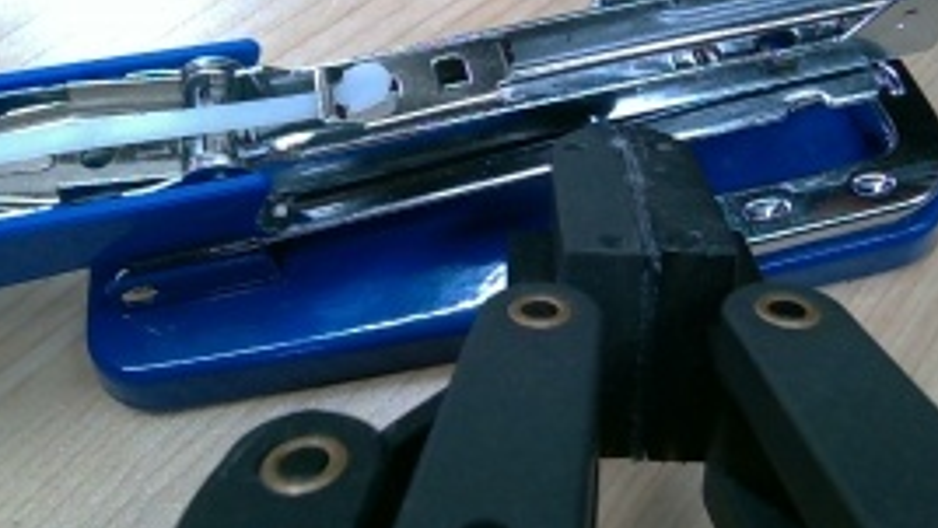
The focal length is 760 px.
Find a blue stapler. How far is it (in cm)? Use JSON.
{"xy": [288, 208], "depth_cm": 10.1}
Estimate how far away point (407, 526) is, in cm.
4.9
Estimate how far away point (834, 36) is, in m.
0.111
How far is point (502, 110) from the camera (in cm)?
10.1
